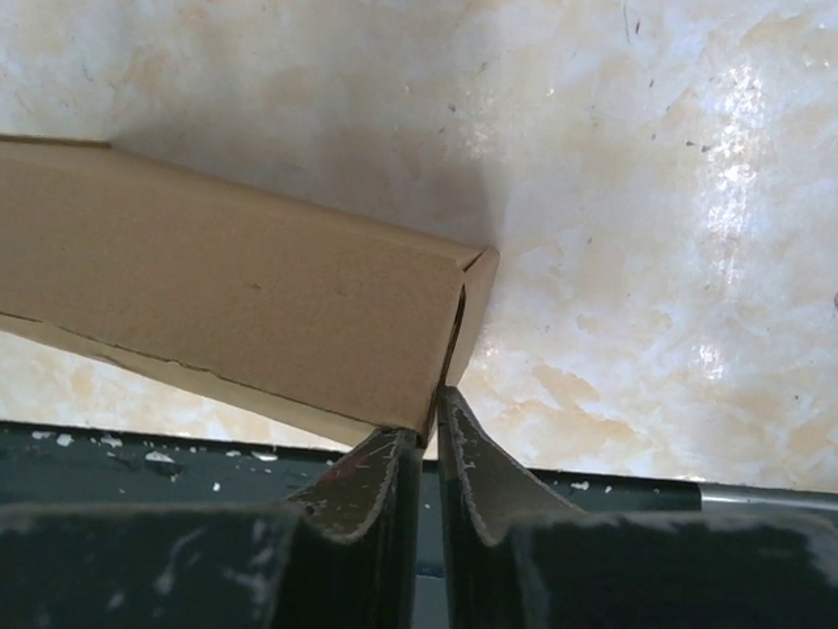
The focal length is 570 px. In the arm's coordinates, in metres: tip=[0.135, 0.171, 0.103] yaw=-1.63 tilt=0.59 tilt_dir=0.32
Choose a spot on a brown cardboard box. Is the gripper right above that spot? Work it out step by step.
Brown cardboard box: at (284, 307)
Where the gripper would land: (430, 396)
Offset right in the picture: about -0.039 m
Offset up in the picture: about 0.022 m
Picture right, in the arm's axes = (cos(yaw), sin(yaw)) = (cos(-1.63), sin(-1.63)) = (-0.059, -0.998)
Picture up, in the arm's axes = (-sin(yaw), cos(yaw)) = (0.998, -0.059)
Move = offset right * picture right + offset up * picture up = -0.039 * (-0.059, -0.998) + 0.022 * (0.998, -0.059) = (0.024, 0.038) m
Target = tip + move = (0.135, 0.171) + (0.024, 0.038) = (0.159, 0.209) m
Length of the move = sqrt(0.024^2 + 0.038^2) = 0.045 m
Lined up (within 0.02 m)? 0.045 >= 0.02, so no
